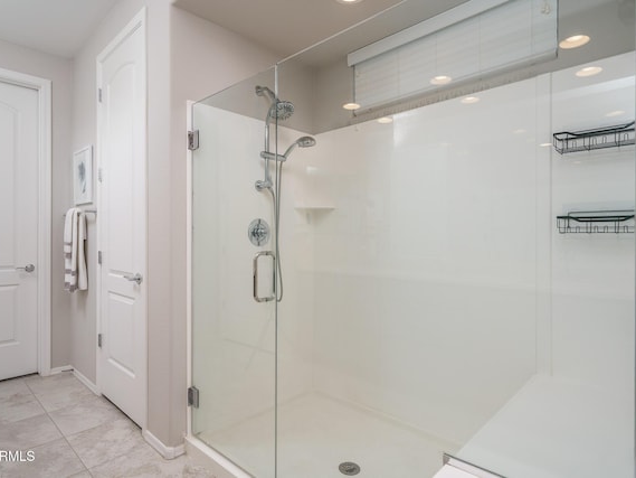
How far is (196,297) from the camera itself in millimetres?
2078

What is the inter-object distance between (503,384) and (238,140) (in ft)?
6.07

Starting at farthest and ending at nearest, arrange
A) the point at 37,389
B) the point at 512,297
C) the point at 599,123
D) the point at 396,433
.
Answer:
the point at 37,389 > the point at 396,433 > the point at 512,297 > the point at 599,123

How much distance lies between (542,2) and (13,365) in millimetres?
4248

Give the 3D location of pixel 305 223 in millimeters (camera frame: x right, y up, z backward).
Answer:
(-80, 99, -2331)

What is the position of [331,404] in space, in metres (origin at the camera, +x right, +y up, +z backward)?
(0.08, -1.07, -2.38)

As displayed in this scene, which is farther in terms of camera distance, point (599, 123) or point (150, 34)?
point (150, 34)

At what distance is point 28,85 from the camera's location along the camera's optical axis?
3013 millimetres

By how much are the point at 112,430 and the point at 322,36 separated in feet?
9.17

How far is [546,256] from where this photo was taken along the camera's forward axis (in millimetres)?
1664

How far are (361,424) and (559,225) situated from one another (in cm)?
152

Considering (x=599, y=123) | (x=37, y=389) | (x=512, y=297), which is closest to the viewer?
(x=599, y=123)

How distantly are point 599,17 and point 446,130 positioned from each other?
740mm

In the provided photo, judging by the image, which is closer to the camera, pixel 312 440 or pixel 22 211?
pixel 312 440

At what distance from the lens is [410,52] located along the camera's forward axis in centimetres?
196

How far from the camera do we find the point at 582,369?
1.56 m

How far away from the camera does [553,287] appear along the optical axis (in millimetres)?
1646

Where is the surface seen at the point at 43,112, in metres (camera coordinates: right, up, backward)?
(-2.34, 1.07, -3.08)

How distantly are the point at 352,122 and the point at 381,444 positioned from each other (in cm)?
186

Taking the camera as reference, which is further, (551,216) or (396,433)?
(396,433)

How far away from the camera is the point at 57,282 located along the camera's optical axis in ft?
10.4

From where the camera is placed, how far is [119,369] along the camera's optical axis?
2434 millimetres

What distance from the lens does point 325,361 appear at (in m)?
2.49
